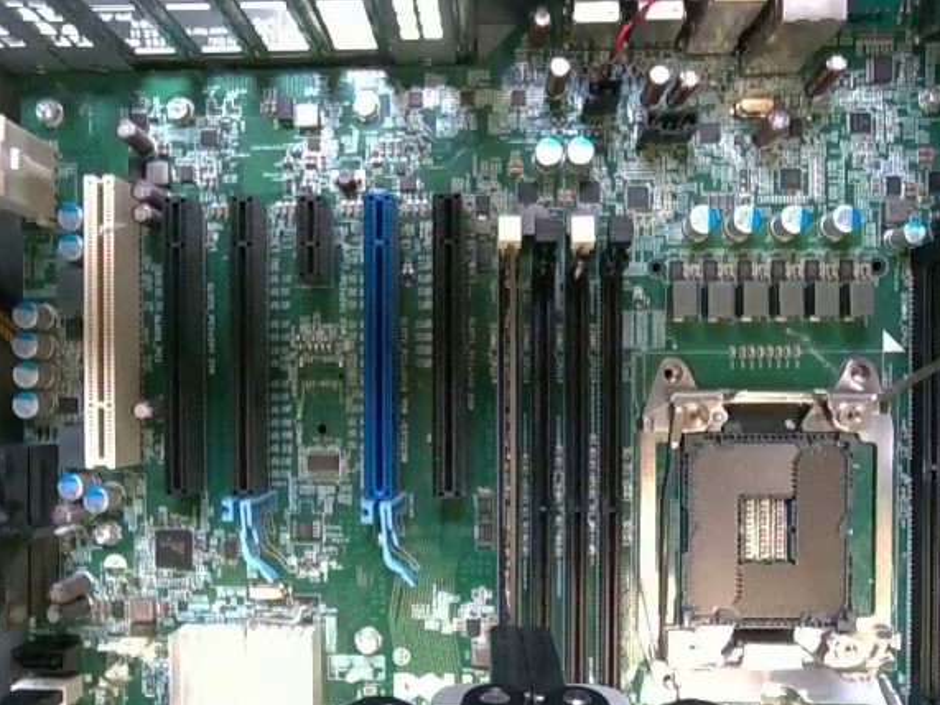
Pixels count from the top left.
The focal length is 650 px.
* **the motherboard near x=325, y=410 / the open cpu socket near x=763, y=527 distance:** 5.5 in
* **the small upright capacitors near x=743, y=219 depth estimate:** 7.4 in
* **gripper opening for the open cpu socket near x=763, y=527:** 3.0 in
